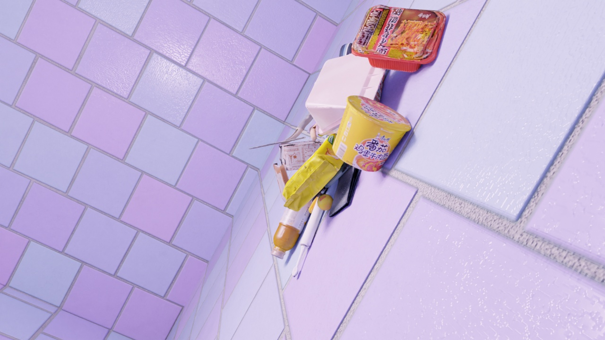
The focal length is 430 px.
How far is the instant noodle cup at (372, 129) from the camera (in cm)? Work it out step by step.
Edges: (346, 99), (411, 127)
Actual size ≈ 14.2 cm
Apparent size = sqrt((411 - 346)^2 + (127 - 99)^2) = 71 px
Distance = focal length * actual size / apparent size = 430 * 14.2 / 71 = 86.0 cm
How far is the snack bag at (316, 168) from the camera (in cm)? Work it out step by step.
Edges: (335, 134), (285, 206)
Actual size ≈ 21.8 cm
Apparent size = sqrt((335 - 285)^2 + (206 - 134)^2) = 88 px
Distance = focal length * actual size / apparent size = 430 * 21.8 / 88 = 106.5 cm
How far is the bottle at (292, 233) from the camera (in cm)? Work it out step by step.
Edges: (308, 201), (282, 258)
Actual size ≈ 17.6 cm
Apparent size = sqrt((308 - 282)^2 + (258 - 201)^2) = 63 px
Distance = focal length * actual size / apparent size = 430 * 17.6 / 63 = 120.1 cm
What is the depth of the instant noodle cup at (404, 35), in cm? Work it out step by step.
Edges: (354, 38), (442, 38)
Actual size ≈ 19.8 cm
Apparent size = 442 - 354 = 88 px
Distance = focal length * actual size / apparent size = 430 * 19.8 / 88 = 96.8 cm
